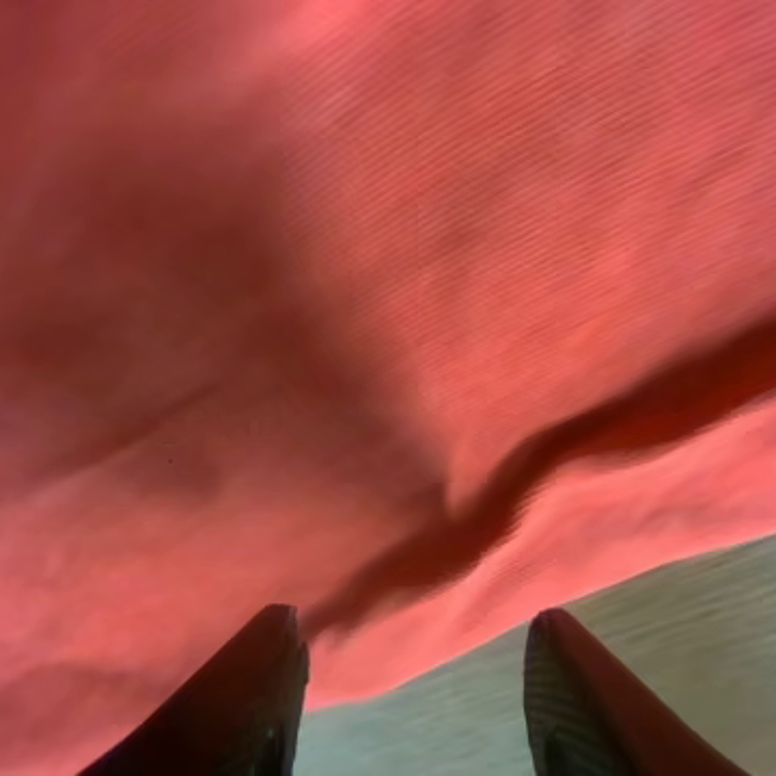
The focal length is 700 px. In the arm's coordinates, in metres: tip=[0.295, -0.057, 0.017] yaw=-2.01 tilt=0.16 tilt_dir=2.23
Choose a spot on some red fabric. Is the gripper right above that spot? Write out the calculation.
Red fabric: at (378, 311)
Where the gripper would land: (420, 538)
Offset right in the picture ~ -0.007 m
Offset up in the picture ~ 0.038 m
Picture right, in the arm's axes = (cos(yaw), sin(yaw)) = (cos(-2.01), sin(-2.01)) = (-0.425, -0.905)
Picture up, in the arm's axes = (-sin(yaw), cos(yaw)) = (0.905, -0.425)
Move = offset right * picture right + offset up * picture up = -0.007 * (-0.425, -0.905) + 0.038 * (0.905, -0.425) = (0.037, -0.010) m
Target = tip + move = (0.295, -0.057) + (0.037, -0.010) = (0.332, -0.067) m
Length of the move = sqrt(0.037**2 + (-0.010)**2) = 0.038 m
Lined up (within 0.02 m)? 0.038 >= 0.02, so no
